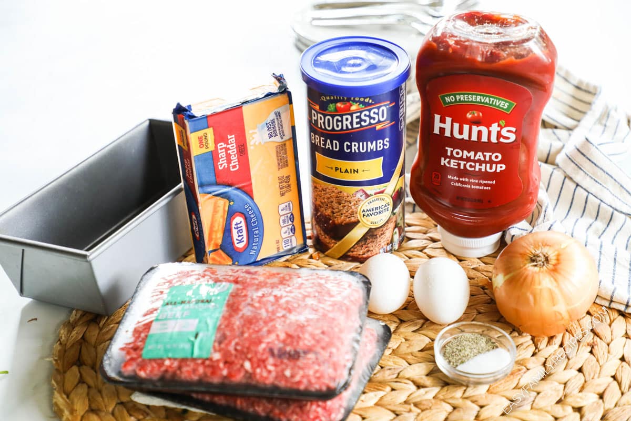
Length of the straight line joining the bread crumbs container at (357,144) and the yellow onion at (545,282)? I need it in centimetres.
~18.4cm
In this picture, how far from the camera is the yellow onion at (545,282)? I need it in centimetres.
~77.6cm
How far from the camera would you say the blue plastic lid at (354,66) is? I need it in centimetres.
~82.2cm
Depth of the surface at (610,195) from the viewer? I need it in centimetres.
~92.6cm
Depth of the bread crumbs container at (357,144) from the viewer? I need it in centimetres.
~82.0cm
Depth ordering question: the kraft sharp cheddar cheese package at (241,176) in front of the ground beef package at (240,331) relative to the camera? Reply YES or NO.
NO
